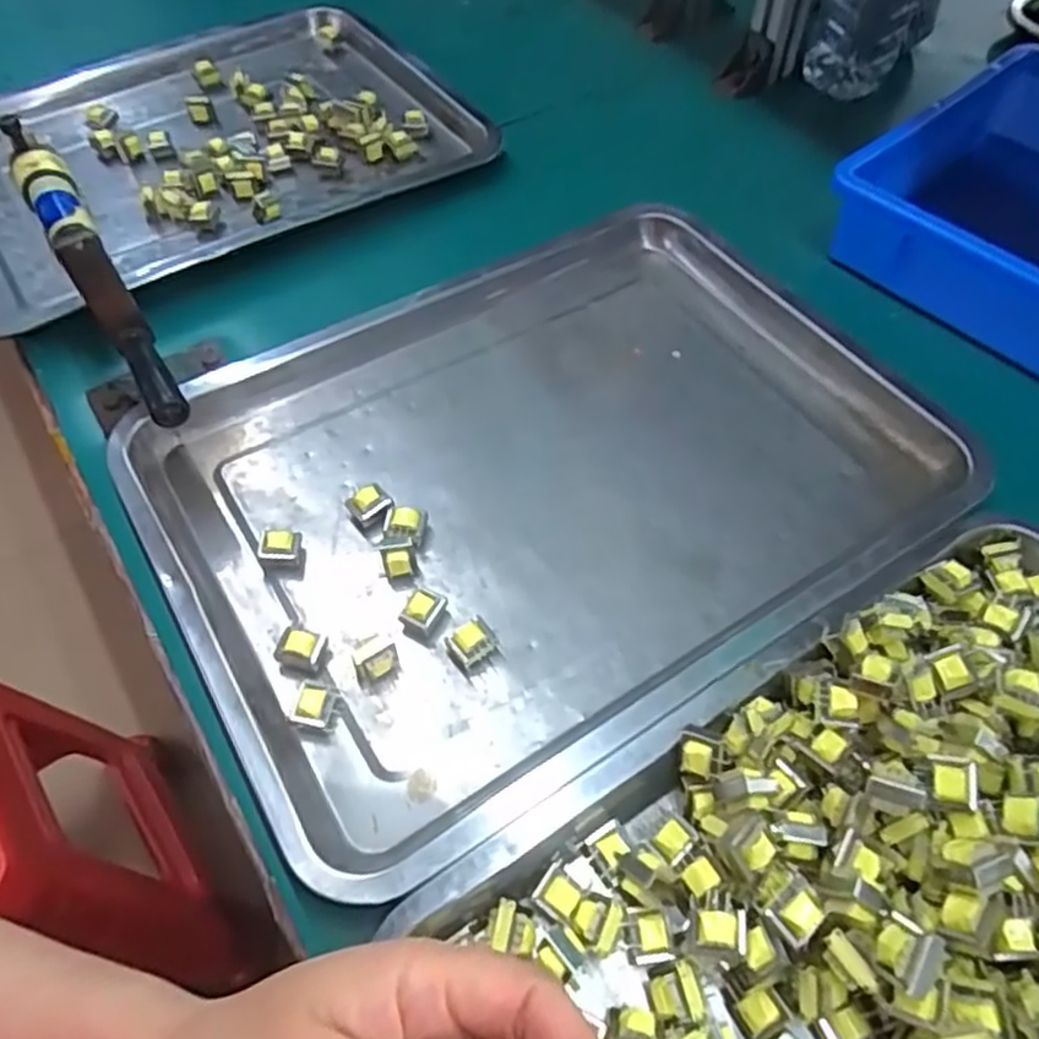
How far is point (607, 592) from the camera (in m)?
0.408
